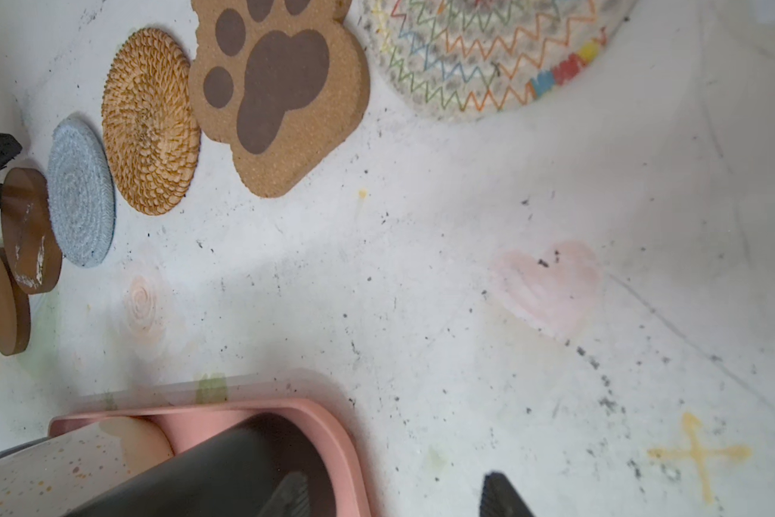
Measured left/right from the fingertips, the black cup at (179, 507) sits 8.4 centimeters to the left.
Seen from the wrist camera, the black cup at (179, 507) sits off the gripper axis vertically, at 6.5 centimeters down.
Along where the gripper points, the separation between its tips and the black cup at (179, 507) is 4.2 centimeters.
